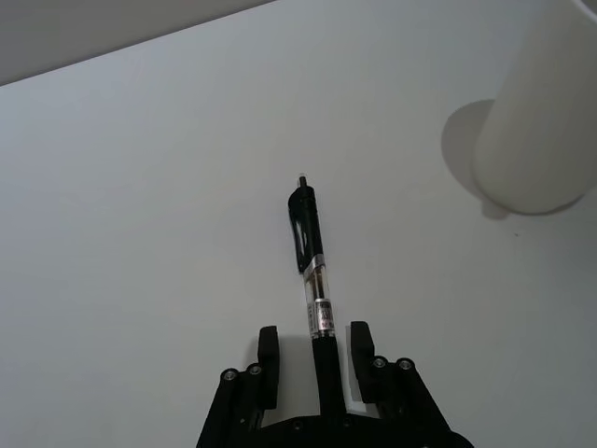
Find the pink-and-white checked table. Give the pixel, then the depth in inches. I can't spot any pink-and-white checked table.
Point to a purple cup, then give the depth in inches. I can't answer that: there isn't a purple cup in the photo.
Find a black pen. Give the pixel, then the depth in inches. (312,271), 7.6 inches
